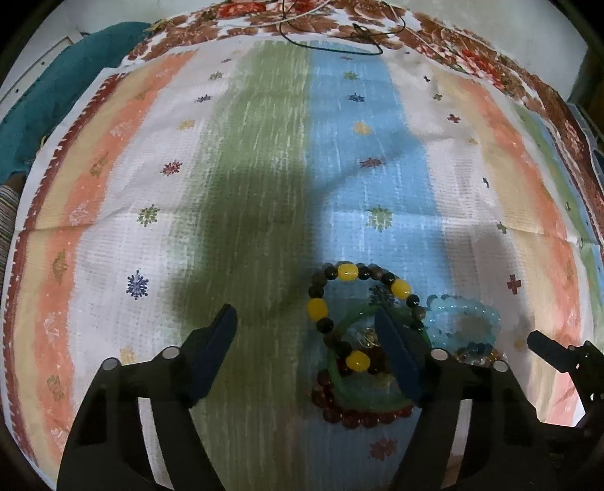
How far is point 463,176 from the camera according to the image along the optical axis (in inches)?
7.48

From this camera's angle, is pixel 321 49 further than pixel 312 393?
Yes

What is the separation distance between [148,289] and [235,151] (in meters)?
0.14

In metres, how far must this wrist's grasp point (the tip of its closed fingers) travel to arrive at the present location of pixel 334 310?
0.03

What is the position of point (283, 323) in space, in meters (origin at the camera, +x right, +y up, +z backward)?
(-0.015, -0.047, -0.142)

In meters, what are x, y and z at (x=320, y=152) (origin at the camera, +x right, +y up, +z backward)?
(0.013, 0.086, -0.194)

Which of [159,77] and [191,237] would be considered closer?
[191,237]

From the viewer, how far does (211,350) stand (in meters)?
0.08

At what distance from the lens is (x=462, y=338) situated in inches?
5.44

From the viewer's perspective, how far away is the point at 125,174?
0.586 ft

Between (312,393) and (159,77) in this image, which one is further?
(159,77)

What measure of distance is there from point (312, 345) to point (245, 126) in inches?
8.03

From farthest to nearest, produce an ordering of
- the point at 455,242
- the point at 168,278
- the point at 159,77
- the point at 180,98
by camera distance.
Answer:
1. the point at 159,77
2. the point at 180,98
3. the point at 455,242
4. the point at 168,278

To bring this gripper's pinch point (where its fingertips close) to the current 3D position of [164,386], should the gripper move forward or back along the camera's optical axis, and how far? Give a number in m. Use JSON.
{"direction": "back", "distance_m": 0.076}

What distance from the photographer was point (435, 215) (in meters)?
0.17

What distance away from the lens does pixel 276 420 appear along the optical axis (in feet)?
0.38

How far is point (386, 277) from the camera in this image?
15.2cm

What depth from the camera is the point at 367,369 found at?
12.2cm

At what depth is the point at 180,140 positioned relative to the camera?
195 millimetres

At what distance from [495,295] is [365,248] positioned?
0.423ft

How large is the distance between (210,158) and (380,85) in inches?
9.59

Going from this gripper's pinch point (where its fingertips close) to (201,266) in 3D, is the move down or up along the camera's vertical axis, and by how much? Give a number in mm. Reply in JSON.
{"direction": "up", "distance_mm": 23}

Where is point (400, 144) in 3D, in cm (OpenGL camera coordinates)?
(9.5, 10.5, -20.2)

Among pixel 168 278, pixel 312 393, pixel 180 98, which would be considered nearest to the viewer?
pixel 312 393

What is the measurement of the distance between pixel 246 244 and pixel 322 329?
78mm

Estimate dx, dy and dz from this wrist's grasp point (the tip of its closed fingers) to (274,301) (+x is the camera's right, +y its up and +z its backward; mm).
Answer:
(-20, 1, -16)

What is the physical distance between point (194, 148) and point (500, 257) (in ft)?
1.02
